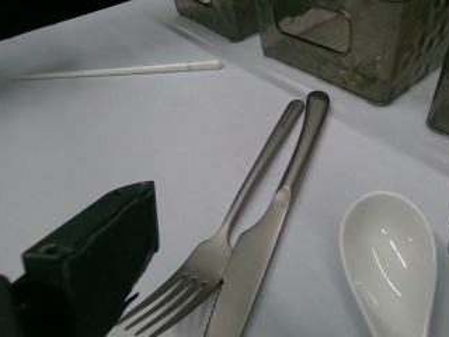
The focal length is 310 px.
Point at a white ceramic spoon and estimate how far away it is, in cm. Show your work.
Position in the image: (386, 235)
Endpoints: (344, 264), (435, 264)
Size in the image = 435 − 344 = 91 px
True size ≈ 3.8 cm
Distance from the camera = focal length × true size / size in the image = 310 × 3.8 / 91 = 12.9 cm
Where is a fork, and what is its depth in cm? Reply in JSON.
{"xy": [192, 282], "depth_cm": 15.0}
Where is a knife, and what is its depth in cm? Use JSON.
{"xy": [256, 242], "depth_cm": 16.1}
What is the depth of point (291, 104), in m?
0.239
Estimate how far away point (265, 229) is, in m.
0.166
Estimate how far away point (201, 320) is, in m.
0.138
